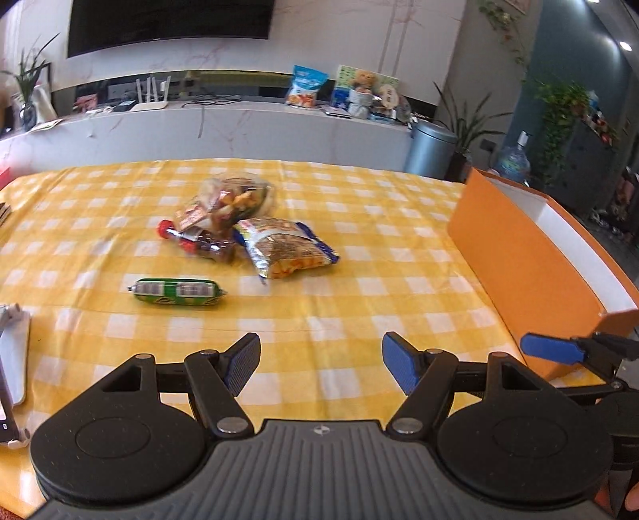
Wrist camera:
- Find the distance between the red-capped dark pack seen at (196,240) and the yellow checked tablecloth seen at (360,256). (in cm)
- 18.7 centimeters
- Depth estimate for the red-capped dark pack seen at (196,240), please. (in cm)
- 28.5 centimeters
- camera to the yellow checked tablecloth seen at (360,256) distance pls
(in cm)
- 35.4 centimeters
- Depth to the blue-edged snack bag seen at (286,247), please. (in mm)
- 281 millimeters
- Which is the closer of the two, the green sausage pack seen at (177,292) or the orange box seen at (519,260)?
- The green sausage pack
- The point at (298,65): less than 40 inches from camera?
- No
